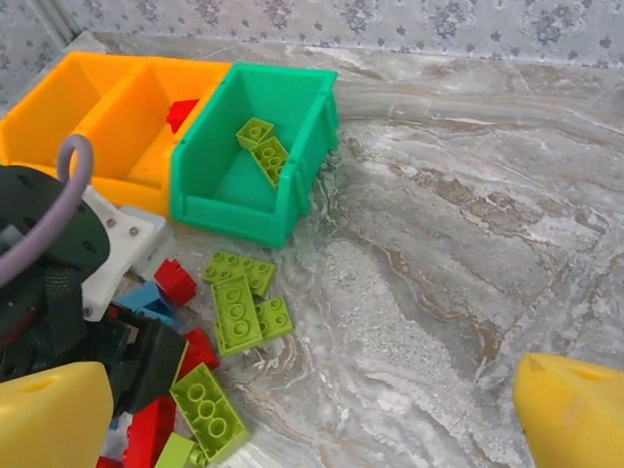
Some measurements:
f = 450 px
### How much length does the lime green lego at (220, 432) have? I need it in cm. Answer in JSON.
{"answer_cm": 6.7}

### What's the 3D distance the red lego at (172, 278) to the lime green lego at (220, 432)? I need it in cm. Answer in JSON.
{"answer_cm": 13.3}

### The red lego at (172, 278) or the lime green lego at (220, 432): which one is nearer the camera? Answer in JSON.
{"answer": "lime green lego"}

